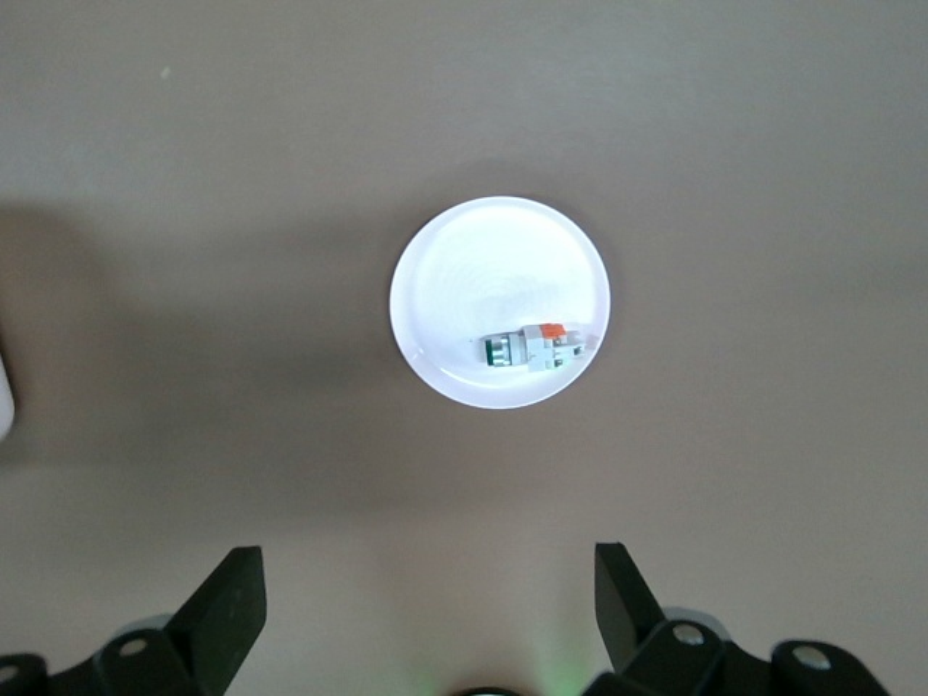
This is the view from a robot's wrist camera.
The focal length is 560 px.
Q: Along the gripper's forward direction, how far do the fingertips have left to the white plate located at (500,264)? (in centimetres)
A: around 32.0 centimetres
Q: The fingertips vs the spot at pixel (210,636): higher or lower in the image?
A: higher
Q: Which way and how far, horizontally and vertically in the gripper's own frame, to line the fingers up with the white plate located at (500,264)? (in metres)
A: 0.042 metres to the right and 0.095 metres up
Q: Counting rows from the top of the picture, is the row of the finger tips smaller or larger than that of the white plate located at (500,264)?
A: larger
